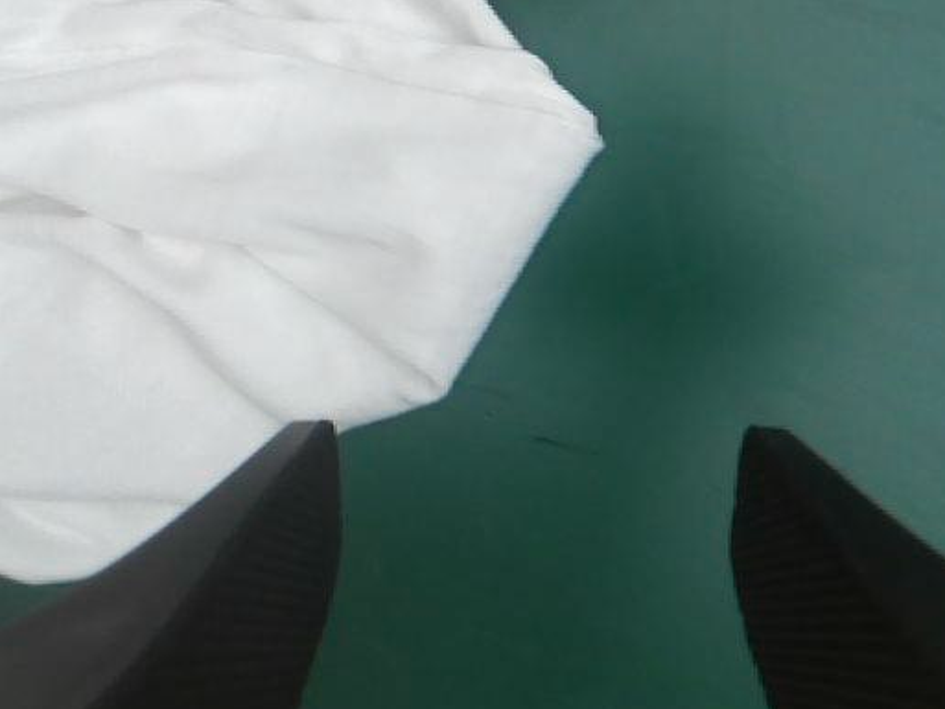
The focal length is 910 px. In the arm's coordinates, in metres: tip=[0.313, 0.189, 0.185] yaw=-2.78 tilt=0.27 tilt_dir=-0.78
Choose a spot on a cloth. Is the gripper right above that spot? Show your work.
Cloth: at (256, 162)
Where the gripper would land: (579, 333)
Error right in the image ~ -0.076 m
Error up in the image ~ 0.040 m
Image right, in the arm's axes = (cos(yaw), sin(yaw)) = (cos(-2.78), sin(-2.78)) = (-0.935, -0.354)
Image up, in the arm's axes = (-sin(yaw), cos(yaw)) = (0.354, -0.935)
Move = error right * image right + error up * image up = -0.076 * (-0.935, -0.354) + 0.040 * (0.354, -0.935) = (0.085, -0.010) m
Target = tip + move = (0.313, 0.189) + (0.085, -0.010) = (0.398, 0.179) m
Length of the move = sqrt(0.085**2 + (-0.010)**2) = 0.086 m
Lined up (within 0.02 m)? 0.086 >= 0.02, so no
